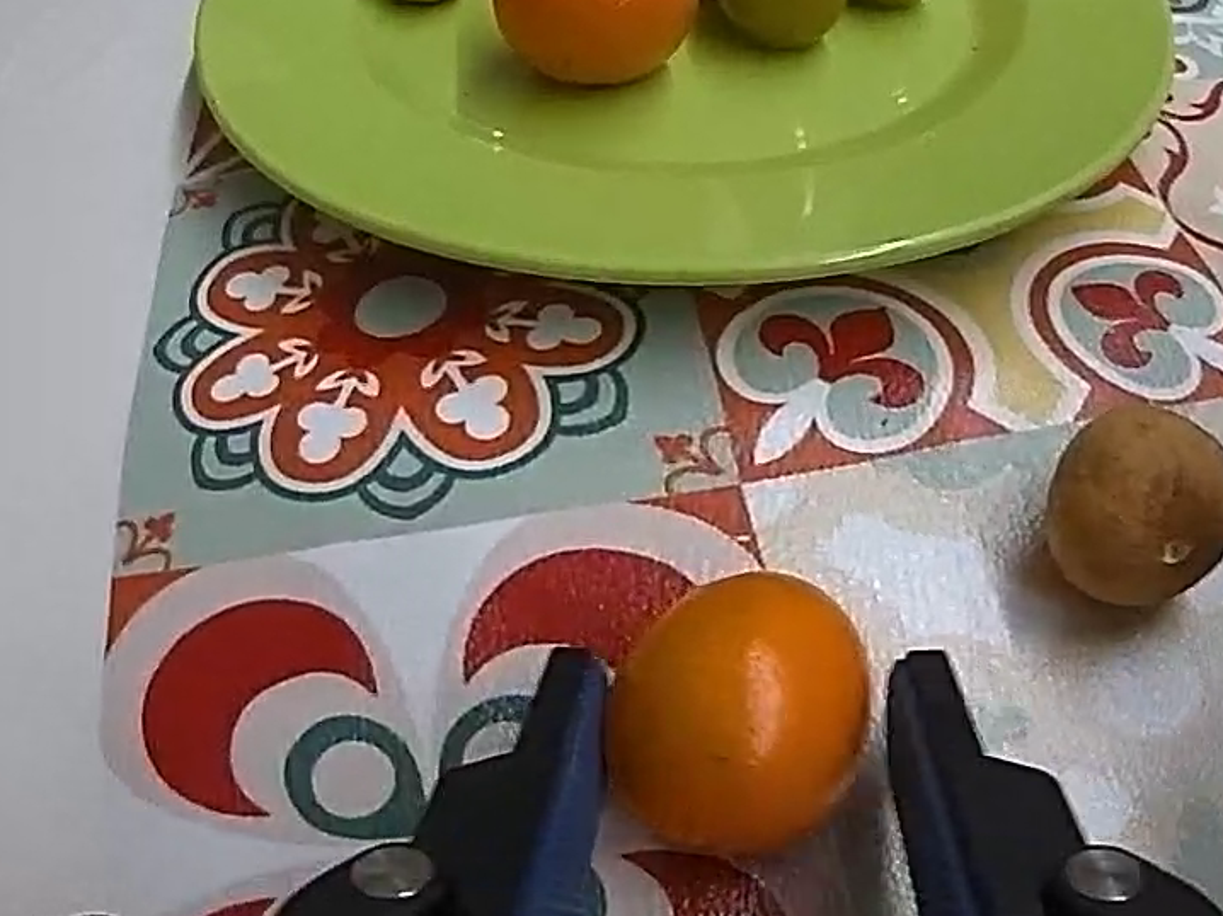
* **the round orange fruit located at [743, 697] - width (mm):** 29
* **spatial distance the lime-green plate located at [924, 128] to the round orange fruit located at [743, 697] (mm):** 125
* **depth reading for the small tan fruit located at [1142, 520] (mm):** 131
